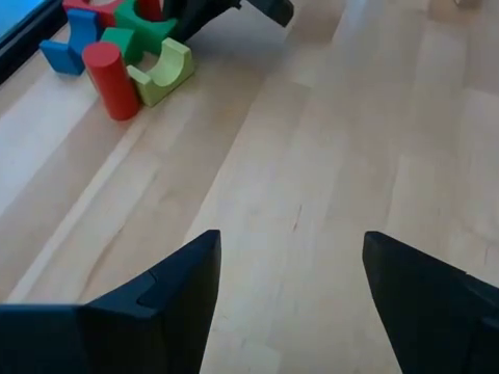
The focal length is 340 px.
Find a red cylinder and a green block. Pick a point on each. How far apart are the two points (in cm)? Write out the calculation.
Red cylinder: pixel (101, 55), depth ≈ 25.9 cm
Green block: pixel (157, 82), depth ≈ 30.8 cm
Offset across the image ≈ 3.0 cm
Depth offset = 30.8 − 25.9 = 4.9 cm
Straight-line distance = √(offset across the image² + depth offset²) = √(3.0² + 4.9²) = 5.7 cm
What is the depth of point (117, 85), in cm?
27.3
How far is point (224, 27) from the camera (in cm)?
37.2
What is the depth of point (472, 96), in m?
0.325
